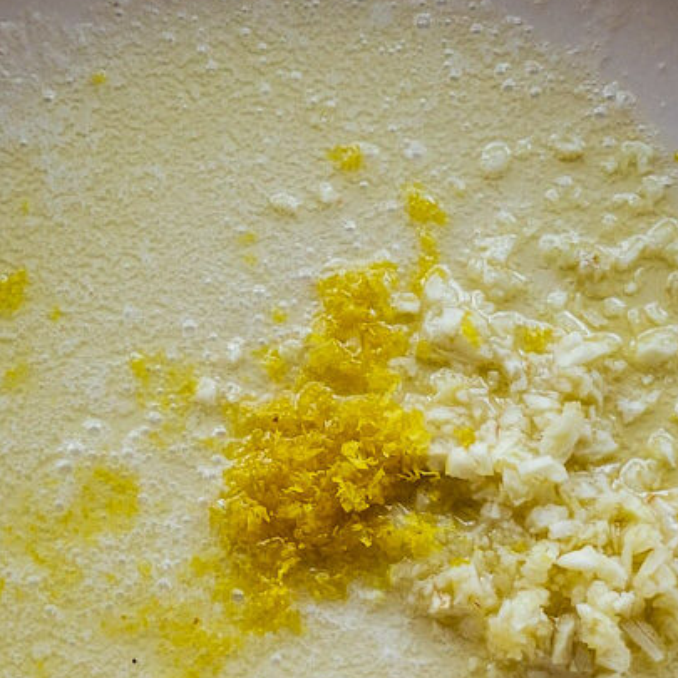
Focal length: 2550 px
the yellow zest pile how wide
(in centimeters)
3.4 centimetres

What is the real-world size of the yellow zest pile at its longest in centimeters?
6.5 centimetres

Please report the distance between the lens and the yellow zest pile. (in centimeters)
42.9 centimetres

